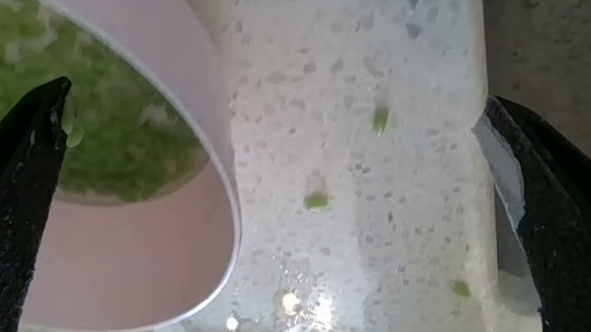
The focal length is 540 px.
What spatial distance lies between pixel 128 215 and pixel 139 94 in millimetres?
50

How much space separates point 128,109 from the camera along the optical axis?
15.7 centimetres

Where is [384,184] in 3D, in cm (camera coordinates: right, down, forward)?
(2.7, 0.5, 17.2)

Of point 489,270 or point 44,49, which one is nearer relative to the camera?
point 44,49

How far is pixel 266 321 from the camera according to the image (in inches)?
9.30

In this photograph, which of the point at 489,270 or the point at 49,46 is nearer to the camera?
the point at 49,46

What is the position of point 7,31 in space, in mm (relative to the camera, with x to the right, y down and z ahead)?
(-81, -38, 142)

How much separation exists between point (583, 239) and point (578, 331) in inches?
0.58

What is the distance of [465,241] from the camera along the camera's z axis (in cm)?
19.0

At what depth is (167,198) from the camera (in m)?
0.179

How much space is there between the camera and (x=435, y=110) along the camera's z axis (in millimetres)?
151

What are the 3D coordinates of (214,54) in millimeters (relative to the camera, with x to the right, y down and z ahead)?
(-21, -29, 138)

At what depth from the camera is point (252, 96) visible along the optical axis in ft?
0.492

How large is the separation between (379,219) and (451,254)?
3.0cm

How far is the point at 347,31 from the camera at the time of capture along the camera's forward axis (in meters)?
0.134

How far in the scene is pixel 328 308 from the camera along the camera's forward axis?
224 millimetres

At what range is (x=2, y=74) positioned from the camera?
150 millimetres

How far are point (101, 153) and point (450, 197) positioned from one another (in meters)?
0.112

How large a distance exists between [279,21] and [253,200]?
7.0 cm

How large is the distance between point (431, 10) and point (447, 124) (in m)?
0.037

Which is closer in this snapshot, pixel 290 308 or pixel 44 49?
pixel 44 49
